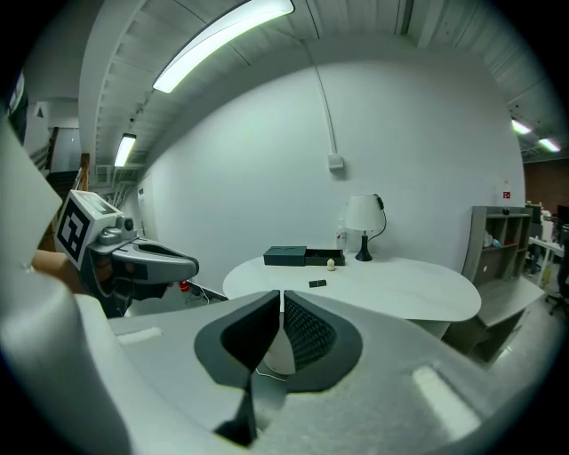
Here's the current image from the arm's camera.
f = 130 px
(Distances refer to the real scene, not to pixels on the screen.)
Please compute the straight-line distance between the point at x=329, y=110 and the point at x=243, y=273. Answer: 113.9 cm
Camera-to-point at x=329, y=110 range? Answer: 68.8 cm
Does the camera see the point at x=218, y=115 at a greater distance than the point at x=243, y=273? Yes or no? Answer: yes
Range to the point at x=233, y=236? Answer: 118.1 cm
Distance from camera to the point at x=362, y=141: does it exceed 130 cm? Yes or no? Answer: no
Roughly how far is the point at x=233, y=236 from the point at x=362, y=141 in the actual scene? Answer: 123.0 cm
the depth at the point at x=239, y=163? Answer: 101.4 cm
